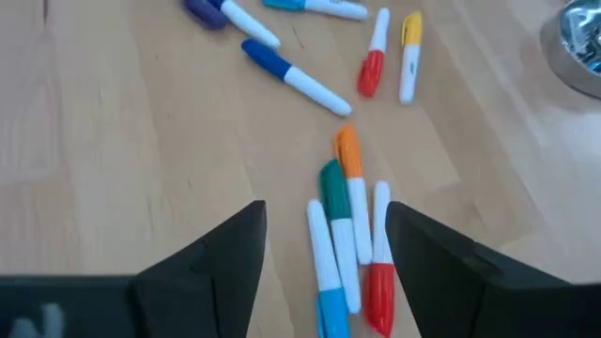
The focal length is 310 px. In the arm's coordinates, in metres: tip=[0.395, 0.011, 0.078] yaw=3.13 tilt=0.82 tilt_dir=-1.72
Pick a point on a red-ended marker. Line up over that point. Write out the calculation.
Red-ended marker: pixel (378, 268)
Going straight down, the gripper lands at: (298, 255)
Error right in the image ≈ 0.045 m
Error up in the image ≈ -0.007 m
Image right, in the arm's axes = (cos(yaw), sin(yaw)) = (cos(3.13), sin(3.13)) = (-1.000, 0.012)
Image up, in the arm's axes = (-sin(yaw), cos(yaw)) = (-0.012, -1.000)
Move = error right · image right + error up · image up = 0.045 · (-1.000, 0.012) + (-0.007) · (-0.012, -1.000) = (-0.045, 0.008) m
Target = tip + move = (0.395, 0.011) + (-0.045, 0.008) = (0.350, 0.019) m
Length of the move = √((-0.045)² + 0.008²) = 0.046 m
Lined up before moving (within 0.02 m)? 0.046 ≥ 0.02, so no
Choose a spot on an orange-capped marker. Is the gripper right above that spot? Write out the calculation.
Orange-capped marker: pixel (351, 188)
Going straight down, the gripper lands at: (298, 255)
Error right in the image ≈ 0.032 m
Error up in the image ≈ 0.038 m
Image right, in the arm's axes = (cos(yaw), sin(yaw)) = (cos(3.13), sin(3.13)) = (-1.000, 0.012)
Image up, in the arm's axes = (-sin(yaw), cos(yaw)) = (-0.012, -1.000)
Move = error right · image right + error up · image up = 0.032 · (-1.000, 0.012) + 0.038 · (-0.012, -1.000) = (-0.032, -0.038) m
Target = tip + move = (0.395, 0.011) + (-0.032, -0.038) = (0.363, -0.027) m
Length of the move = √((-0.032)² + (-0.038)²) = 0.050 m
Lined up (within 0.02 m)? 0.050 ≥ 0.02, so no
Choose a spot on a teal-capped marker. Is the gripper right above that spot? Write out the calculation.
Teal-capped marker: pixel (334, 225)
Going straight down, the gripper lands at: (298, 255)
Error right in the image ≈ 0.020 m
Error up in the image ≈ 0.015 m
Image right, in the arm's axes = (cos(yaw), sin(yaw)) = (cos(3.13), sin(3.13)) = (-1.000, 0.012)
Image up, in the arm's axes = (-sin(yaw), cos(yaw)) = (-0.012, -1.000)
Move = error right · image right + error up · image up = 0.020 · (-1.000, 0.012) + 0.015 · (-0.012, -1.000) = (-0.020, -0.015) m
Target = tip + move = (0.395, 0.011) + (-0.020, -0.015) = (0.375, -0.004) m
Length of the move = √((-0.020)² + (-0.015)²) = 0.025 m
Lined up (within 0.02 m)? 0.025 ≥ 0.02, so no
